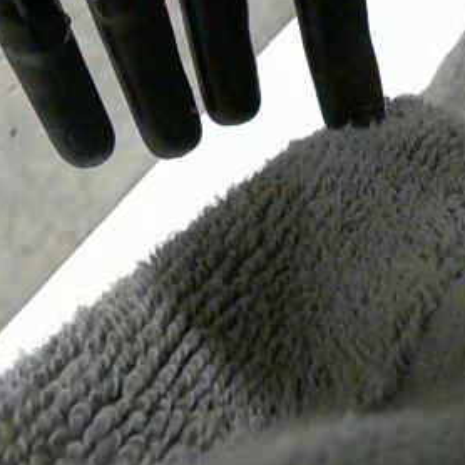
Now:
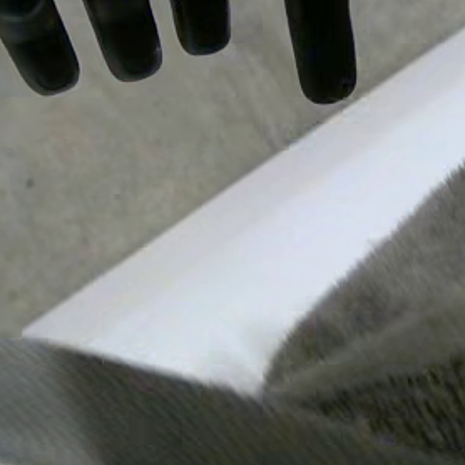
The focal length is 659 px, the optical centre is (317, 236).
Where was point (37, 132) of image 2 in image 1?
[7, 76]
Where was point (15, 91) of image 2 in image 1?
out of view
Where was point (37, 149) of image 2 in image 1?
[12, 94]
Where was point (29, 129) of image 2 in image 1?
out of view
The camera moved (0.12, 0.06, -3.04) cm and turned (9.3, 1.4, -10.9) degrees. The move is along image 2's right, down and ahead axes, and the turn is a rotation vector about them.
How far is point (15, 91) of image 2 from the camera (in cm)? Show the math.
Same point in image 1: out of view, so can't triangulate
Depth by eye ≈ 53.7 cm
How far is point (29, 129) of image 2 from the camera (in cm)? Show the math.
Same point in image 1: out of view, so can't triangulate
Depth by eye ≈ 54.4 cm
